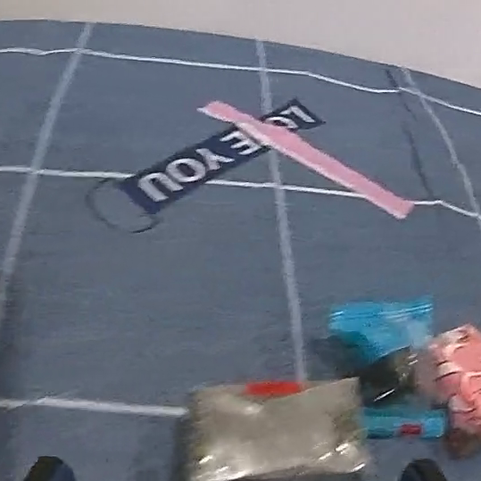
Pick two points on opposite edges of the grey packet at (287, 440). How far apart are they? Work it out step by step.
True size ≈ 6.1 cm
Edges: (182, 449), (365, 435)
Size in pixels = √((365 − 182)² + (449 − 435)²) = 184 px
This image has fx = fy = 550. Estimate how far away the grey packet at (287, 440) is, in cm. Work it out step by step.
Depth = focal length × true size ÷ size in pixels = 550 × 6.1 ÷ 184 = 18.2 cm
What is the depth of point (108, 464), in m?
0.186
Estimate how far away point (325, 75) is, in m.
0.363
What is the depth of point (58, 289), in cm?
22.4
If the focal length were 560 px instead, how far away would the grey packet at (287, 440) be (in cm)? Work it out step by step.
Depth = focal length × true size ÷ size in pixels = 560 × 6.1 ÷ 184 = 18.6 cm
